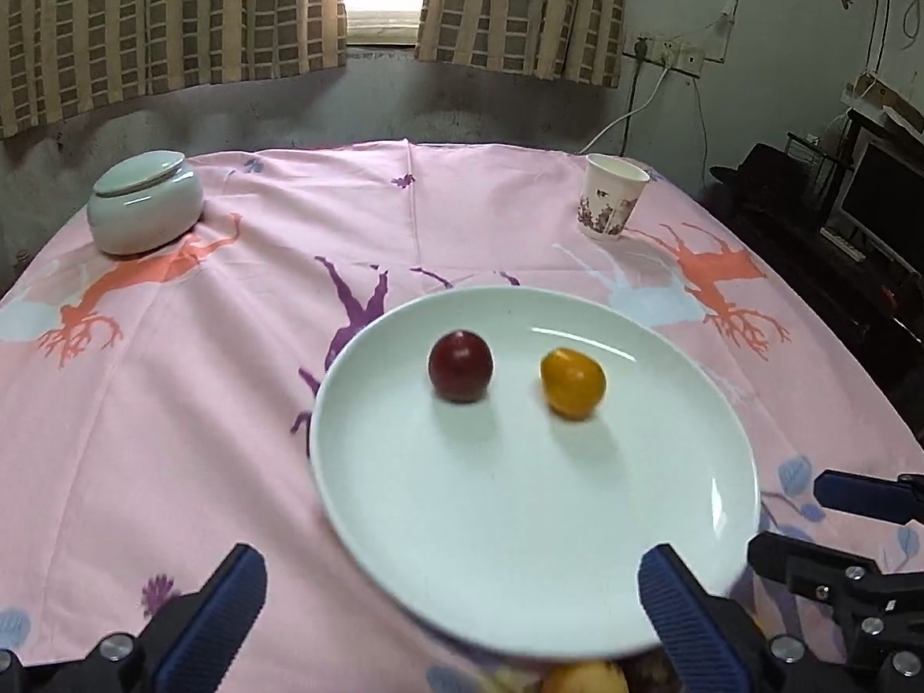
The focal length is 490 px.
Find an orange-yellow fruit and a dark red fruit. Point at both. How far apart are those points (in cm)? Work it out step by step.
Orange-yellow fruit: at (573, 383), depth: about 28.3 cm
Dark red fruit: at (461, 367), depth: about 28.1 cm
Difference in the image plane: about 6.8 cm
Depth difference = 28.3 - 28.1 = 0.2 cm
Straight-line distance = sqrt(difference in the image plane^2 + depth difference^2) = sqrt(6.8^2 + 0.2^2) = 6.8 cm
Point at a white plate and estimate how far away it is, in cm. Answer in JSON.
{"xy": [530, 542], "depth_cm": 23.9}
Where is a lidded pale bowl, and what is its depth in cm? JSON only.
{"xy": [146, 201], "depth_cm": 38.4}
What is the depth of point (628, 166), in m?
0.468
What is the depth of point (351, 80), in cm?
90.7
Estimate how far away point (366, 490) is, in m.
0.242
